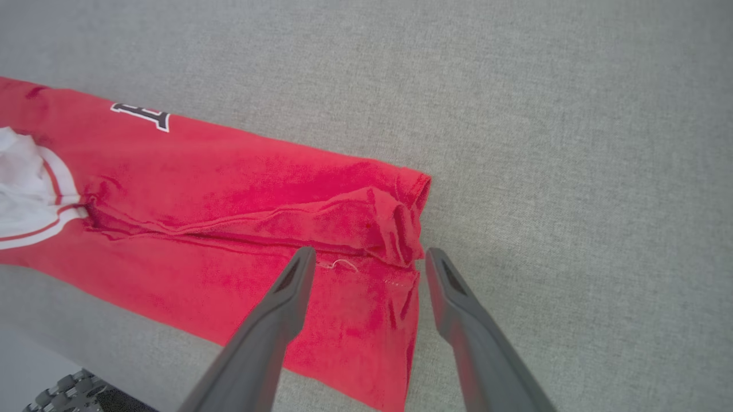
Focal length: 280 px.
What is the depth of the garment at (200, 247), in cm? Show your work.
Physical size ≈ 14.9 cm
Endpoints: (181, 329), (228, 128)
Size in the image = √((228 − 181)² + (329 − 128)²) = 206 px
Distance = focal length × physical size / size in the image = 280 × 14.9 / 206 = 20.3 cm
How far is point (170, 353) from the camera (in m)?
0.20
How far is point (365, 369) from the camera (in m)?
0.17
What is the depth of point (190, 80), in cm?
24.4
